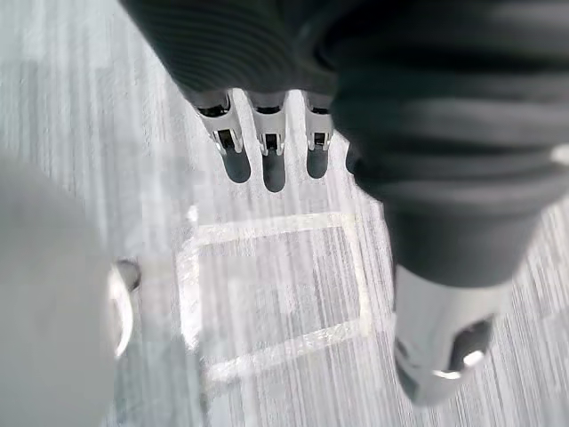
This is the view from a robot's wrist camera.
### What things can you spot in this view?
I can see dark robotic fingers with metallic joints, a pale rectangular outline on a streaky grey surface, and a blurry pale object at the left edge.

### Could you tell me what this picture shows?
It shows a close-up, downward view of a robotic hand over a streaked grey surface marked with a light-coloured four-sided outline.

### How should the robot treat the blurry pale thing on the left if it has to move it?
Approach slowly and grip it gently.

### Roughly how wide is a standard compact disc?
A standard compact disc is about 12 centimetres across.

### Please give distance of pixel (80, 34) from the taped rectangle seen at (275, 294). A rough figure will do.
Around 61cm.

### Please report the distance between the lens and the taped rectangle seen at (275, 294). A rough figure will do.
Around 56cm.

